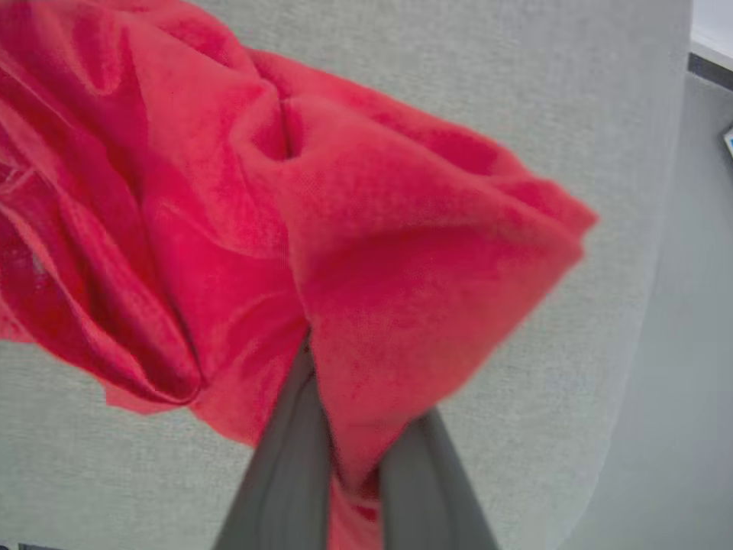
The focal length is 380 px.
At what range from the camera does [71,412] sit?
17.6 centimetres

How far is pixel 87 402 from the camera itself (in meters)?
0.177

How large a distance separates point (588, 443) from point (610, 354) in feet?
0.182

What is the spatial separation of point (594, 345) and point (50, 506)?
0.312 metres

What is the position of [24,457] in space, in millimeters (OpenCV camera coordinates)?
(-173, 93, 176)

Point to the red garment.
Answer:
(290, 229)

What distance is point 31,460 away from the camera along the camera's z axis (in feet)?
0.579

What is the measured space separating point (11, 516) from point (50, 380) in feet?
0.272

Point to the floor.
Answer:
(702, 381)

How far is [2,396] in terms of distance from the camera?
0.556 ft

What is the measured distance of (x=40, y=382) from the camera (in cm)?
17.1

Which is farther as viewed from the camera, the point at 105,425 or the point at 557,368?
the point at 557,368

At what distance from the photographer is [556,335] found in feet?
0.723

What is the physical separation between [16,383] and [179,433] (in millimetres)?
82

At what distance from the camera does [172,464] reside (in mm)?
189

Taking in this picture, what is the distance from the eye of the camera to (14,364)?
0.552 feet

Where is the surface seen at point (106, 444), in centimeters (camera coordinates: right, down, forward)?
(-13.2, 8.6, 18.2)
